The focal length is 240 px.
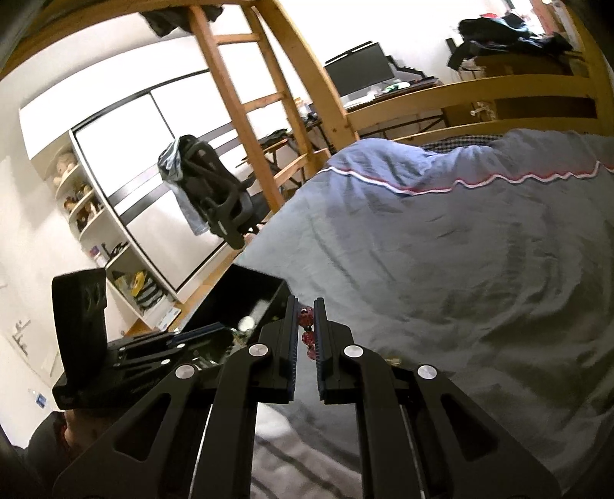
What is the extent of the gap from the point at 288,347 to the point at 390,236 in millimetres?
349

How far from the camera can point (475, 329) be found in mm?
208

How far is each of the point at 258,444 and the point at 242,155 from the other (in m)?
2.685

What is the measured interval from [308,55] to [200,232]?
120.3 centimetres

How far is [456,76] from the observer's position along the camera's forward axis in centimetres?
114.6

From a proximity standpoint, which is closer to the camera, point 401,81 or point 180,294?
point 401,81

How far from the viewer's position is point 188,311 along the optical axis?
1.770m

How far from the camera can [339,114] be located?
75.6 centimetres

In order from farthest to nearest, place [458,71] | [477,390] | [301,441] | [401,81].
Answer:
[401,81] > [458,71] > [301,441] > [477,390]

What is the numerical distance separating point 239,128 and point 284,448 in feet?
2.466

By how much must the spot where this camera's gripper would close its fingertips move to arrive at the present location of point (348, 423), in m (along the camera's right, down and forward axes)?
(0.043, 0.148, 0.070)

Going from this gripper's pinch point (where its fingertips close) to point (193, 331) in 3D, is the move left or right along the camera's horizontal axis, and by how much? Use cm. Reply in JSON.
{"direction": "left", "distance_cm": 10.6}

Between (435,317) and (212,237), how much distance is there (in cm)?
227.3

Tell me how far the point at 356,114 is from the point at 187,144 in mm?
1058

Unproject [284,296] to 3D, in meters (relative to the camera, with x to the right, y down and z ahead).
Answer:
(-0.035, 0.076, 0.371)

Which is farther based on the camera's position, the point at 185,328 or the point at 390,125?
the point at 390,125

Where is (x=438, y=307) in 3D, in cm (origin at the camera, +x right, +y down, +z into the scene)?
(16.4, 7.4, 25.8)

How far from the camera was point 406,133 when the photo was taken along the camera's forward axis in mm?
1705

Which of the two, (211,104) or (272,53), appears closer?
(272,53)

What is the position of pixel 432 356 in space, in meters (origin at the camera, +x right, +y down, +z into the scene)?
(0.136, 0.118, 0.213)

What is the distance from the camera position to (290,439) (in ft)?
0.663

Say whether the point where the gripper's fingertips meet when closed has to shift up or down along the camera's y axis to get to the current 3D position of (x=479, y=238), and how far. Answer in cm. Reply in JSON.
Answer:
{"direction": "up", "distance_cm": 5.1}

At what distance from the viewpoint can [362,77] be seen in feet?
4.755

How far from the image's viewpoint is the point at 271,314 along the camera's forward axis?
344 millimetres

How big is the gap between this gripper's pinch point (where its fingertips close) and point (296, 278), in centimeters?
30.8

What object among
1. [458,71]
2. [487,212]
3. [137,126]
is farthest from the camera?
[137,126]

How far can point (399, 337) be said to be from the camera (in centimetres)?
25.9
